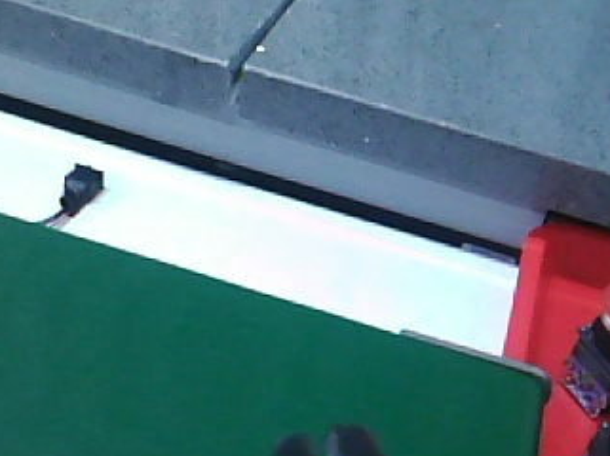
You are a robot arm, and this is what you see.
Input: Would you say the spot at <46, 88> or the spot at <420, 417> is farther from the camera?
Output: The spot at <46, 88>, it's more distant.
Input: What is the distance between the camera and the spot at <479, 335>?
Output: 58.1 centimetres or so.
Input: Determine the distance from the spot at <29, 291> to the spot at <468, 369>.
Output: My estimate is 21.8 centimetres.
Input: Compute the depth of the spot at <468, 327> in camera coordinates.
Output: Around 58.5 centimetres.
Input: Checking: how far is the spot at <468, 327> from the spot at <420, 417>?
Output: That's roughly 16.5 centimetres.
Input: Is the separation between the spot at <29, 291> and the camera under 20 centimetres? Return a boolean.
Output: False
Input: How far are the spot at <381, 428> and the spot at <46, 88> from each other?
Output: That's roughly 38.9 centimetres.
